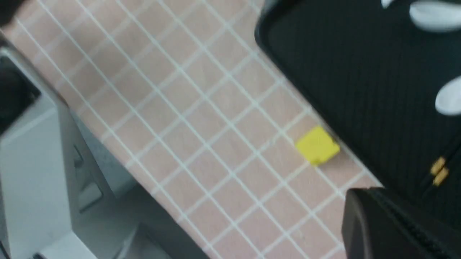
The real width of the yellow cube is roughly 0.036 m.
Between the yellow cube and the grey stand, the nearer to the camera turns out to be the yellow cube.
